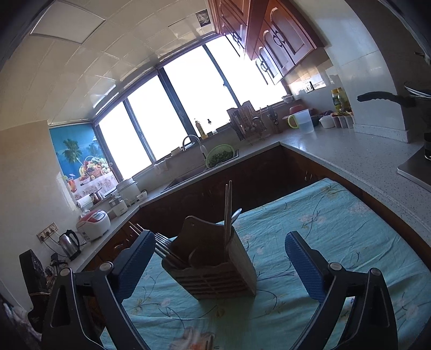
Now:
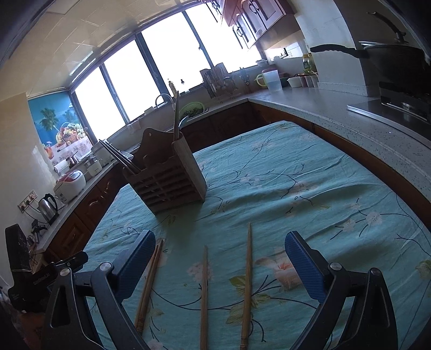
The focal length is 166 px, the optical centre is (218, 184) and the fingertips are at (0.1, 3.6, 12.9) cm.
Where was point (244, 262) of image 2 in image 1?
out of view
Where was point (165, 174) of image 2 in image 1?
[216, 276]
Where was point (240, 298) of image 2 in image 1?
out of view
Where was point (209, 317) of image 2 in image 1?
out of view
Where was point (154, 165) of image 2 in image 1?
[203, 268]
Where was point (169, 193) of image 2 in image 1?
[217, 289]
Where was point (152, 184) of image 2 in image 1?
[198, 281]
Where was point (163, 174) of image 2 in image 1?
[213, 276]
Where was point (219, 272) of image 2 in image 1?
out of view
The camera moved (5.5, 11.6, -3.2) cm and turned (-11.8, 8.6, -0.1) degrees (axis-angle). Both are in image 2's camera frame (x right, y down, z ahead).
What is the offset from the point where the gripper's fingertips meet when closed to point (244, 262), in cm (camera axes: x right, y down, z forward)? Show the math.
In image 1: out of view, so can't triangulate
Estimated depth ≈ 18.3 cm
Right of the camera ≈ 3.2 cm
Down from the camera ≈ 9.5 cm
From the fingertips = (right, down, depth) - fingertips = (3.2, 9.5, 18.3) - (0.1, 3.6, 12.9) = (3.1, 5.9, 5.4) cm
Between the fingers? no
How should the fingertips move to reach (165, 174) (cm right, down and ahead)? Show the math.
In image 1: (216, 276)
Lens distortion: too large to triangulate
Estimated depth ≈ 29.6 cm
Right of the camera ≈ -9.9 cm
Down from the camera ≈ -1.9 cm
From the fingertips = (right, down, depth) - fingertips = (-9.9, -1.9, 29.6) - (0.1, 3.6, 12.9) = (-10.0, -5.5, 16.7) cm
Between the fingers? no
